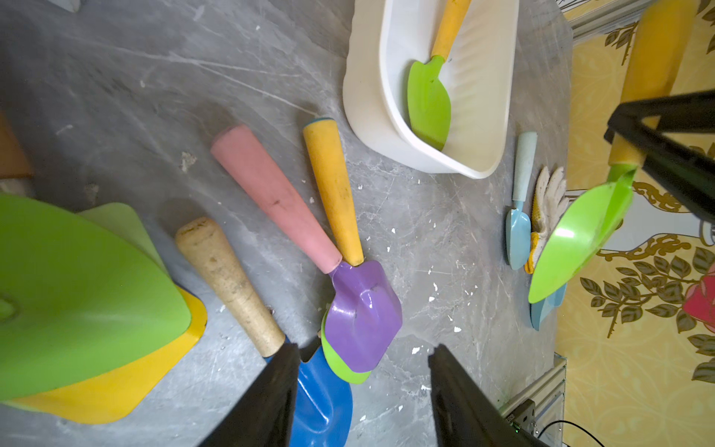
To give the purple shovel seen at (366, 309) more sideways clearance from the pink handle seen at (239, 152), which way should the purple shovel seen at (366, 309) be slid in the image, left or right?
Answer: right
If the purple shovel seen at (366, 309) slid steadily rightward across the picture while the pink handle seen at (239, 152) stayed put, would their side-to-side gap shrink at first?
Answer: no
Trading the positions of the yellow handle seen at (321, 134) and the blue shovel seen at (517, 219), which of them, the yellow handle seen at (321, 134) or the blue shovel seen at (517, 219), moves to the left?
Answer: the blue shovel
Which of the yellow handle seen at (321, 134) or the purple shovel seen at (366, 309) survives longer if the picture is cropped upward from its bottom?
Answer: the yellow handle
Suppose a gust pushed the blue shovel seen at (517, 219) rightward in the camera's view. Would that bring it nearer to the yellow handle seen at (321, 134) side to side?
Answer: no
